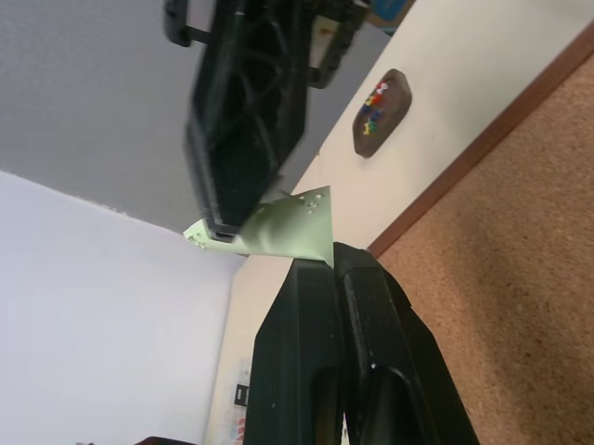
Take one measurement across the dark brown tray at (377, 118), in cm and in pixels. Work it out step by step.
Real size ≈ 9.4 cm
Endpoints: (356, 151), (405, 79)
Apparent size = √((405 - 356)² + (151 - 79)²) = 87 px
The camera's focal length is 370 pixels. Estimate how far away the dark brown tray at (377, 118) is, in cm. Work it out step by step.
Distance = focal length × real size / apparent size = 370 × 9.4 / 87 = 40.0 cm
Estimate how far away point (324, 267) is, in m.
0.079
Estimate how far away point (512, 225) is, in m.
0.194
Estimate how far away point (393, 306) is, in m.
0.068
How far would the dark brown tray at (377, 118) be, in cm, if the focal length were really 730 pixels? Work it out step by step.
Distance = focal length × real size / apparent size = 730 × 9.4 / 87 = 78.9 cm
